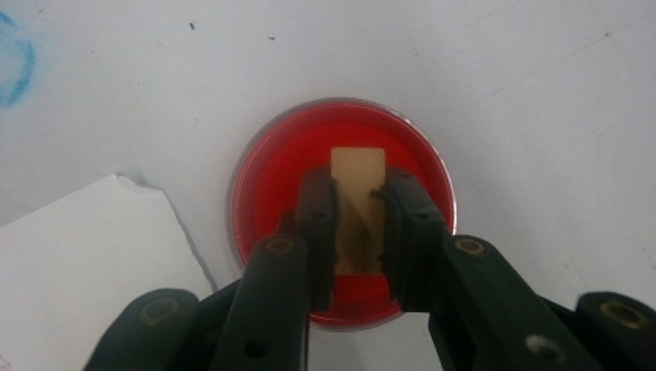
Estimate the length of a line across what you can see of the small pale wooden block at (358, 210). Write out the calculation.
True span ≈ 3.4 cm
Edges: (358, 149), (358, 272)
Span in pixels = 272 - 149 = 123 px
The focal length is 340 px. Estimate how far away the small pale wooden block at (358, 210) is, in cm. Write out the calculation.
Distance from the camera = focal length × true span / span in pixels = 340 × 3.4 / 123 = 9.4 cm
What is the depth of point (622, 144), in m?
0.14
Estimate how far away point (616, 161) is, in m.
0.14
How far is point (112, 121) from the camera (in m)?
0.12
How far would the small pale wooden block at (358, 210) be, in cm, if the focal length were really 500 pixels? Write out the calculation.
Distance from the camera = focal length × true span / span in pixels = 500 × 3.4 / 123 = 13.8 cm
